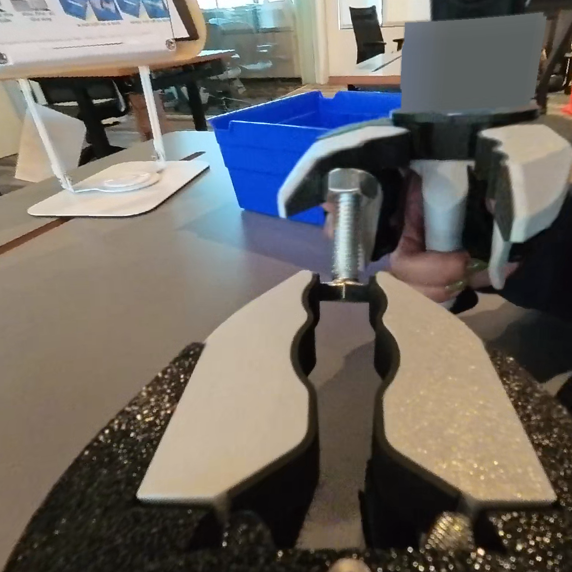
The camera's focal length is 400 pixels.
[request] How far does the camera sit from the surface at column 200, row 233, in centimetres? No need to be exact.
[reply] Somewhere near 46 centimetres.
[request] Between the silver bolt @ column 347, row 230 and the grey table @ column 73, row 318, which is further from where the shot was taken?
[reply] The more distant is the grey table.
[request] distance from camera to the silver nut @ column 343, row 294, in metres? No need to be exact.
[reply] Its depth is about 0.13 metres.
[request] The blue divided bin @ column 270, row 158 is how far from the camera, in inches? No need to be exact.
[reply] Its depth is about 17 inches.
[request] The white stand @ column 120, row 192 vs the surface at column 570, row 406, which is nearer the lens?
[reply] The closer one is the surface at column 570, row 406.
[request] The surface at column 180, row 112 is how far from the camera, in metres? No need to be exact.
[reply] That's 4.93 metres.
